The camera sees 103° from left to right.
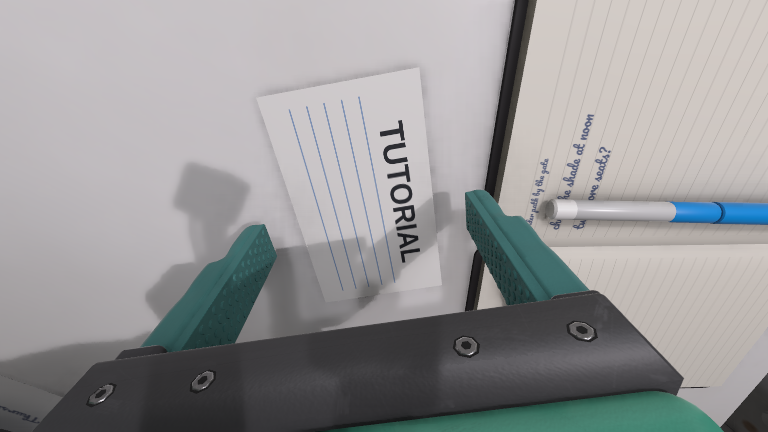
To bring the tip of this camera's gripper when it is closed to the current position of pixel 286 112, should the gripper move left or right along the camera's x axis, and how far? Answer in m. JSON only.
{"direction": "left", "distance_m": 0.038}

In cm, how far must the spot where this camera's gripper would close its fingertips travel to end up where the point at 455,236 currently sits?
6.0

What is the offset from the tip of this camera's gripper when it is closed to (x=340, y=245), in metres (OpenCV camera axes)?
(-0.017, 0.013, 0.029)

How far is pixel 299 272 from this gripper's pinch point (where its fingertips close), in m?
0.067

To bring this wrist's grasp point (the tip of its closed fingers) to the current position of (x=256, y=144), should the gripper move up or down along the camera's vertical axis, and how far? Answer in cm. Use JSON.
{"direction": "up", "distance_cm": 4.1}

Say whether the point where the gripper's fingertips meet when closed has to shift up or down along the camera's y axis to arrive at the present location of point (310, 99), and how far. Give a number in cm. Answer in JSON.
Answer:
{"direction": "up", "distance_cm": 5.9}

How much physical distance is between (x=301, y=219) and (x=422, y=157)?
0.075m

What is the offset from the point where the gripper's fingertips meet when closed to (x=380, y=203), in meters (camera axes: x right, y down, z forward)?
(0.007, -0.012, 0.017)

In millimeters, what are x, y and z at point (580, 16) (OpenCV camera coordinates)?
(79, -80, 124)

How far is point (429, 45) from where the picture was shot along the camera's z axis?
13.7 cm

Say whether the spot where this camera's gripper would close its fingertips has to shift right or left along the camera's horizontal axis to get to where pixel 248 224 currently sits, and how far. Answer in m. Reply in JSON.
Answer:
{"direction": "left", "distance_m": 0.069}

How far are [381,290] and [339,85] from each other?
0.402 ft

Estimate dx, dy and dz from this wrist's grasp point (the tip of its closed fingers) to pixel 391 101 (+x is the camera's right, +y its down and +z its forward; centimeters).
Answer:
(1.2, -5.8, -0.7)

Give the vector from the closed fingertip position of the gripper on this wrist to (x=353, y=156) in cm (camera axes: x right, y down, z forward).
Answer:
(-0.7, -3.5, 0.4)

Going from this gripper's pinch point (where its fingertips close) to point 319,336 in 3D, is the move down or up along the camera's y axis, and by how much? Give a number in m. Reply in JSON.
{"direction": "down", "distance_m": 0.020}

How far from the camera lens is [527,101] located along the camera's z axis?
0.456 feet

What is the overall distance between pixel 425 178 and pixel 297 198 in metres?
0.069

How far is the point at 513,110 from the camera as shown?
143mm

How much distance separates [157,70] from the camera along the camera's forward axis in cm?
13.9

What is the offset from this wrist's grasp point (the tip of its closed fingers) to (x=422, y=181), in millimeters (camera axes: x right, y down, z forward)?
(29, -23, 12)
